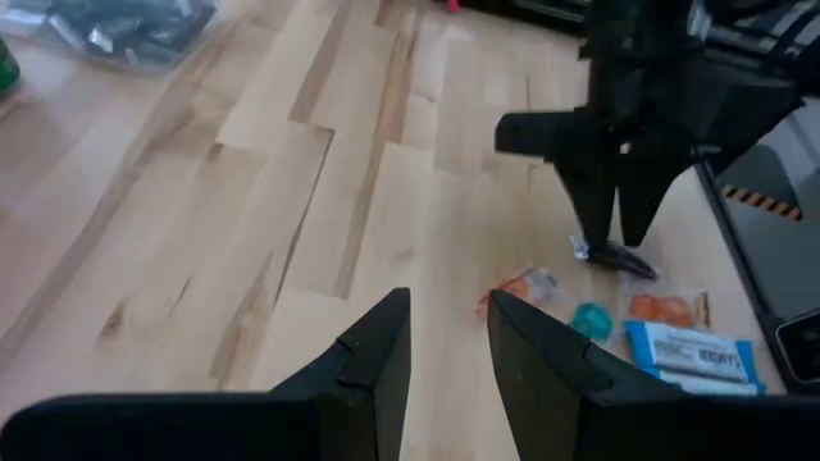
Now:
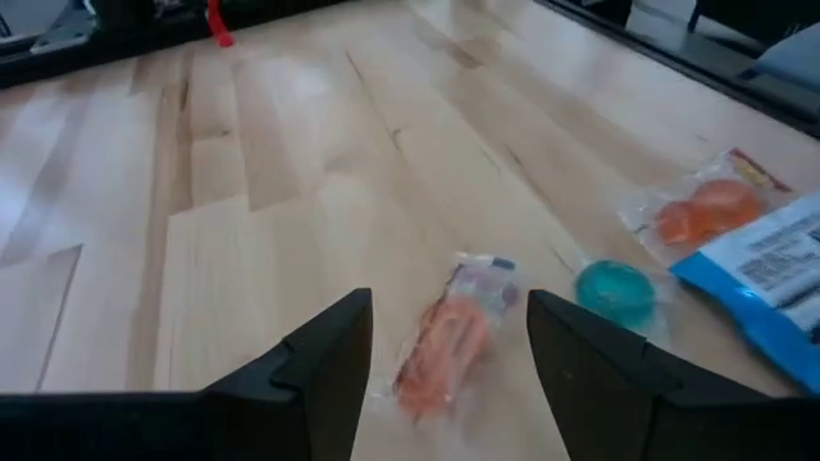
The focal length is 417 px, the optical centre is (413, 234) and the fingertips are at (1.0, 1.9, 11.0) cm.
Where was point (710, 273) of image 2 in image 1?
[640, 334]
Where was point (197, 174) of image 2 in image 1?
[408, 120]
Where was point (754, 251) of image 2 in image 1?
[667, 339]
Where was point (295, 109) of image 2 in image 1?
[478, 108]
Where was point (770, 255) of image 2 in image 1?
[672, 344]
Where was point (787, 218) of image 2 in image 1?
[696, 337]
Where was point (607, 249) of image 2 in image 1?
[603, 298]
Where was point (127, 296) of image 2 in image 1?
[356, 179]
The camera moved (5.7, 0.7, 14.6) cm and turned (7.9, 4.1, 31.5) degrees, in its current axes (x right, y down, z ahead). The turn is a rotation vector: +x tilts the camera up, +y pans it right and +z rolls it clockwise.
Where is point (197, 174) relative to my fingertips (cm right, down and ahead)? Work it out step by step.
Same point in image 1: (408, 120)
Lens distortion: small
Corrected for the turn = (408, 120) rotated by (-7.9, -4.1, -31.5) degrees = (337, 203)
Disparity in x = 337 - 197 = 140 px
Pixels from centre = 337 - 413 = -76 px
Depth = (focal length * move right - pixels from centre * move ahead) / disparity = (417 * 5.7 - (-76) * 14.6) / 140 = (2376.9 - (-1109.6)) / 140 = 3486.5 / 140 = 24.9 cm
Right of the camera = (x - centre x) * depth / focal length = (197 - 413) * 24.9 / 417 = -12.9 cm
Down from the camera = (y - centre y) * depth / focal length = (174 - 234) * 24.9 / 417 = -3.6 cm
Offset = (right, down, depth) - fingertips = (-12.9, -3.6, 24.9) - (1.0, 1.9, 11.0) = (-13.9, -5.5, 13.9) cm
Would closing now pinch that exact spot? no
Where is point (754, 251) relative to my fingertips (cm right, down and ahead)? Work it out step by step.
Same point in image 1: (667, 339)
Lens distortion: small
Corrected for the turn = (667, 339) rotated by (-7.9, -4.1, -31.5) degrees = (665, 254)
Disparity in x = 665 - 754 = -89 px
Pixels from centre = 665 - 413 = 252 px
Depth = (focal length * move right - pixels from centre * move ahead) / disparity = (417 * 5.7 - 252 * 14.6) / (-89) = (2376.9 - 3679.2) / (-89) = -1302.3 / (-89) = 14.6 cm
Right of the camera ~ 12.1 cm
Down from the camera ~ 0.6 cm
Offset = (right, down, depth) - fingertips = (12.1, 0.6, 14.6) - (1.0, 1.9, 11.0) = (11.1, -1.3, 3.6) cm
Would closing now pinch that exact spot? no
